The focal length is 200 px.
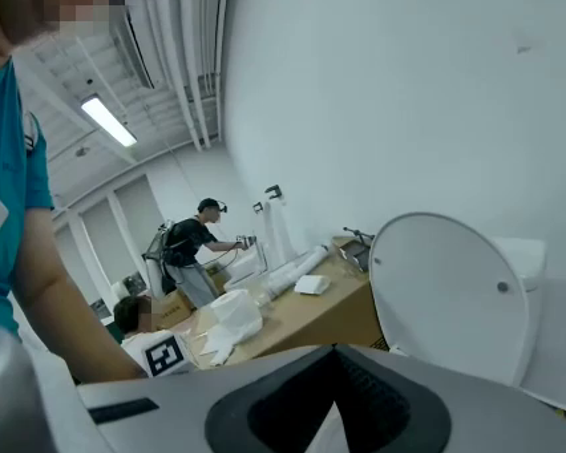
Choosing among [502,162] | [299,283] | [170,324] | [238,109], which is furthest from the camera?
[170,324]

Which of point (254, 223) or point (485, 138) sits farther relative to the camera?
point (254, 223)

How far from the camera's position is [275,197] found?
1.882 meters

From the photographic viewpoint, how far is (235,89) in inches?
69.55

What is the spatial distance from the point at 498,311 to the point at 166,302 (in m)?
3.582

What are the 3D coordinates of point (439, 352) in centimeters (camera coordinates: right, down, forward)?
(32.3, 27.3, 29.4)

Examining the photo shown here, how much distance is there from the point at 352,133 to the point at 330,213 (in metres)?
0.475

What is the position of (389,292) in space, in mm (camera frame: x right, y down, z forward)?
(249, 158, 412)

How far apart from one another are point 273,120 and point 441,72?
1.114 meters

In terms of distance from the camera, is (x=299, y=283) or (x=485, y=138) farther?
(x=299, y=283)

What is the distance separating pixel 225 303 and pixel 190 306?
9.607 feet

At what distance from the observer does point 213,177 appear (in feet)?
12.185

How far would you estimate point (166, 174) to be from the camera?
3571 mm

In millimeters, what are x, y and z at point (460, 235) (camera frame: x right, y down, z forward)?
(252, 8, 217)

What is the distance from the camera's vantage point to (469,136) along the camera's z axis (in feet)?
0.973

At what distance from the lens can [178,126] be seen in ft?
10.511

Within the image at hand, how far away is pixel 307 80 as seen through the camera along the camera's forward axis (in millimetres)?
770

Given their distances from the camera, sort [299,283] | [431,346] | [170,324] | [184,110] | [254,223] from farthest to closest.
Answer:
[254,223] → [170,324] → [184,110] → [299,283] → [431,346]

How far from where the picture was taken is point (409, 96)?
399mm

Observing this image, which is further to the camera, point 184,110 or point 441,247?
point 184,110

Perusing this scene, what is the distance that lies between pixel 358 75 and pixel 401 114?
20.9cm

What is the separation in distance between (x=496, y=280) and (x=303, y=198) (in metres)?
1.192

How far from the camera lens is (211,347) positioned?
0.522 meters
